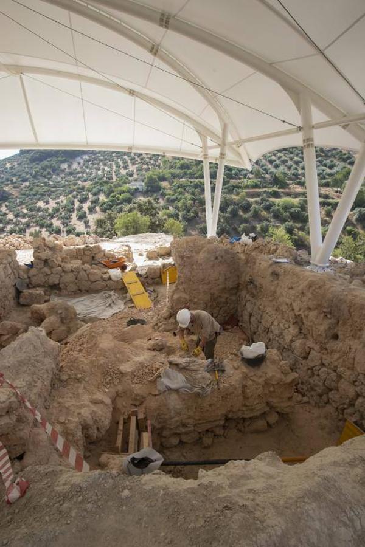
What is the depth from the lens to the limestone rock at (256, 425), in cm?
514.1
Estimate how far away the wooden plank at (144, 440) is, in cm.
424.6
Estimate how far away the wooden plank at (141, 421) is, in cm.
450.0
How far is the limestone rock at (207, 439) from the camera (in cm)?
493.0
